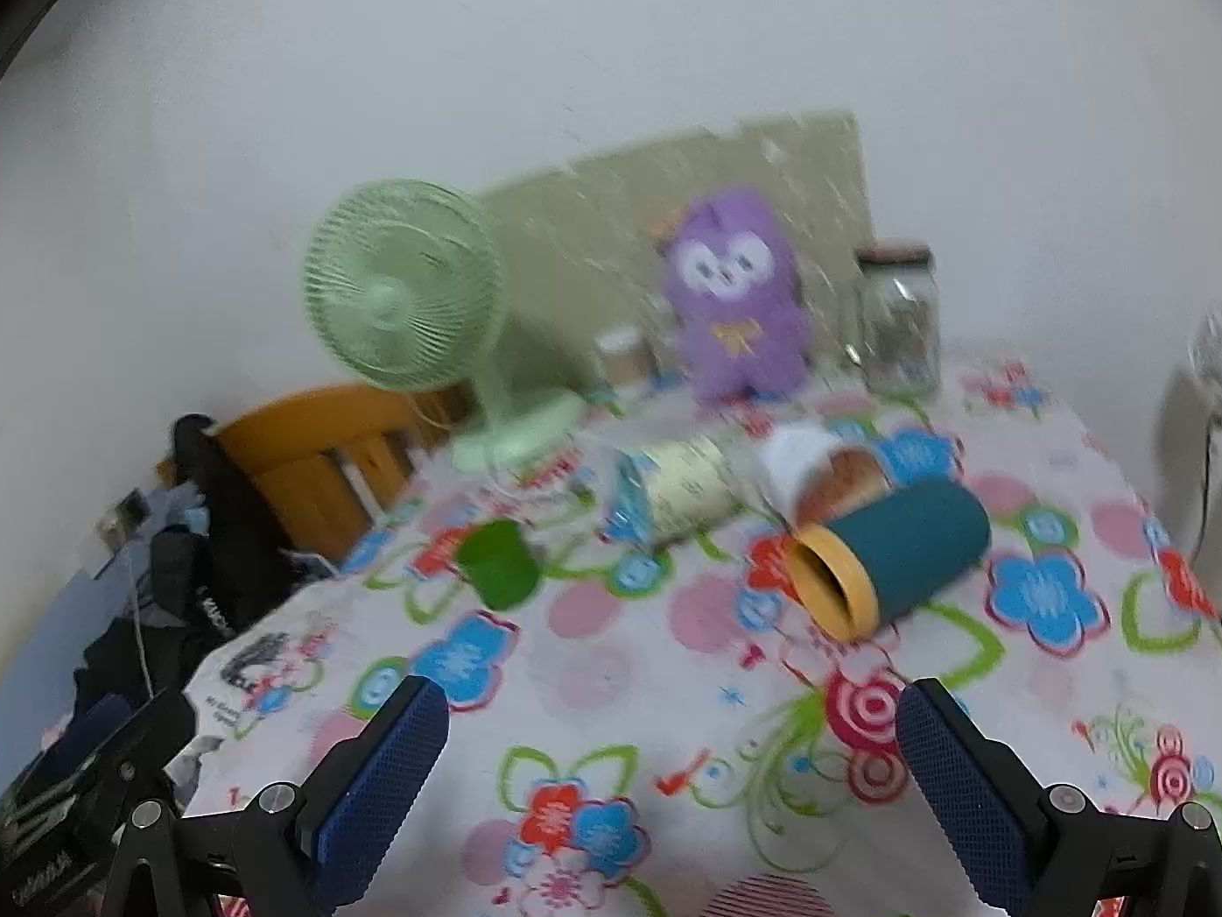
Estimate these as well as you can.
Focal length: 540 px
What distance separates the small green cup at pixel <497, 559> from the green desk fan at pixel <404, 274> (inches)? The green desk fan at pixel <404, 274> lies at a distance from the small green cup at pixel <497, 559> of about 10.8 inches.
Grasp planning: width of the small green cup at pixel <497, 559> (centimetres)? To grasp the small green cup at pixel <497, 559>, the gripper must open about 4.8 centimetres.
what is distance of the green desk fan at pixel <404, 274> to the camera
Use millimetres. The range from the camera to the green desk fan at pixel <404, 274> is 391 millimetres.
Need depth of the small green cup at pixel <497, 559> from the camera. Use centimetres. The small green cup at pixel <497, 559> is at a depth of 34.3 centimetres.
